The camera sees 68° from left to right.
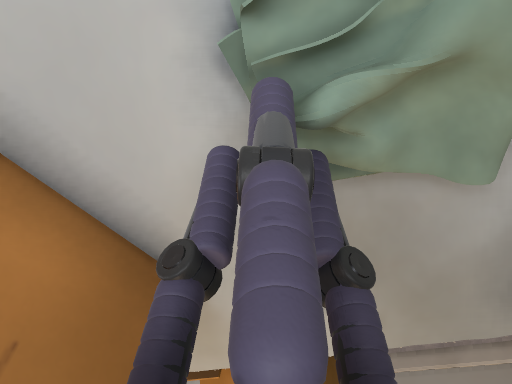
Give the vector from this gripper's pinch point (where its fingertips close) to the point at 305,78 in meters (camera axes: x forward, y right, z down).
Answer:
(0.013, 0.014, -0.032)

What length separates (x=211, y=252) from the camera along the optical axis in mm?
109

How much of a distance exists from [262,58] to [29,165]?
6.12 inches

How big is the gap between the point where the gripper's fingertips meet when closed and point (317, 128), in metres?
0.02

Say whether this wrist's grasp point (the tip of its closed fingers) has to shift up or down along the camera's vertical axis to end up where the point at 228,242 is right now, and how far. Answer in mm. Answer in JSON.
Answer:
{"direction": "down", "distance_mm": 26}

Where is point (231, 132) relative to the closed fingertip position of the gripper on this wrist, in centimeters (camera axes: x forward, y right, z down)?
(4.7, -1.6, -1.7)

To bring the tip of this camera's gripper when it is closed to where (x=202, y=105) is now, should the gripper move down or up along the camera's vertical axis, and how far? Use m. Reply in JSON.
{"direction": "up", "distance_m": 0.028}

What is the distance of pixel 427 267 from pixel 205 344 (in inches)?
9.19

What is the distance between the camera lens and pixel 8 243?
19.4cm

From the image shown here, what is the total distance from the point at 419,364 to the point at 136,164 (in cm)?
220.7

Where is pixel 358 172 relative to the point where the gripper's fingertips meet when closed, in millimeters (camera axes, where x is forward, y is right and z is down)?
(40, 42, 2)

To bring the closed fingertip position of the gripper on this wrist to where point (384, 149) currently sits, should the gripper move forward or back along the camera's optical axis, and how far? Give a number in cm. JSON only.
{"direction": "forward", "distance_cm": 2.2}

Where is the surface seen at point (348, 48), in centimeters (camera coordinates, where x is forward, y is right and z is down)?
(13.2, 3.2, -5.0)

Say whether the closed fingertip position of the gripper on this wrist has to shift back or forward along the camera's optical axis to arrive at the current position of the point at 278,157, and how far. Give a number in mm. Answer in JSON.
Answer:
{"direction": "back", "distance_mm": 51}

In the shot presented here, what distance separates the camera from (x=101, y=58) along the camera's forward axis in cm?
15.9

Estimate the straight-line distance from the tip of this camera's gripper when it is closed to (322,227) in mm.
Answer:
32

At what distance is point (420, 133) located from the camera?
0.15 meters

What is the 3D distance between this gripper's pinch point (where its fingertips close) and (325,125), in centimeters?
2.4

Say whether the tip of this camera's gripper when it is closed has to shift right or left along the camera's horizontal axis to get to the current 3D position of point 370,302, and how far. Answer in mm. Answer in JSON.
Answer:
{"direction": "right", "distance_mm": 27}

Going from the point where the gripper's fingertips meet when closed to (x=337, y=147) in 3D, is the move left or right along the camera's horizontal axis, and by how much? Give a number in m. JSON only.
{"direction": "right", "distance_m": 0.030}
